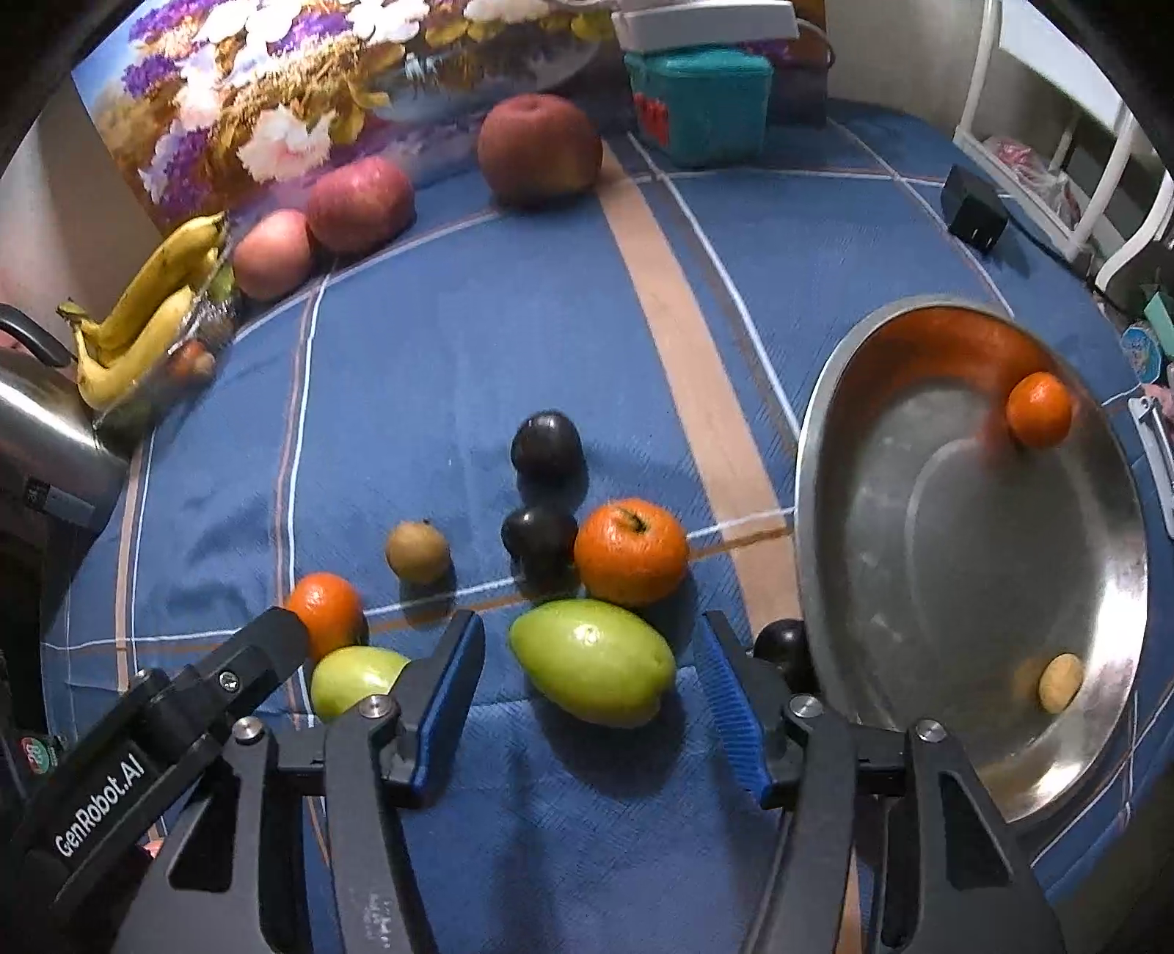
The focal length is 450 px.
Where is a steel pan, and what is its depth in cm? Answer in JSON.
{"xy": [960, 558], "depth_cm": 14.1}
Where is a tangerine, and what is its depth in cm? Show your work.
Position in the image: (629, 548)
Edge pixels: (574, 552), (688, 552)
Size in pixels = 688 - 574 = 114 px
Actual size ≈ 3.7 cm
Distance from the camera = focal length × actual size / size in pixels = 450 × 3.7 / 114 = 14.6 cm
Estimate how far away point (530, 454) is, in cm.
16.4
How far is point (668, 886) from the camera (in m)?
0.12
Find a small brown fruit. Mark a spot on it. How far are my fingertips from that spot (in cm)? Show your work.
Where the fingertips would meet: at (589, 628), depth ≈ 12.9 cm
Small brown fruit: at (417, 555), depth ≈ 15.5 cm
Ahead = object depth - fingertip depth = 15.5 - 12.9 = 2.6 cm
Right of the fingertips ≈ -6.2 cm
Down from the fingertips ≈ -1.8 cm
Distance = √(ahead² + right² + down²) = √(2.6² + (-6.2)² + (-1.8)²) = 7.0 cm
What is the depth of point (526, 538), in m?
0.15
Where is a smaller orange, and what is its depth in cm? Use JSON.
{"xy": [323, 601], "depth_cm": 14.8}
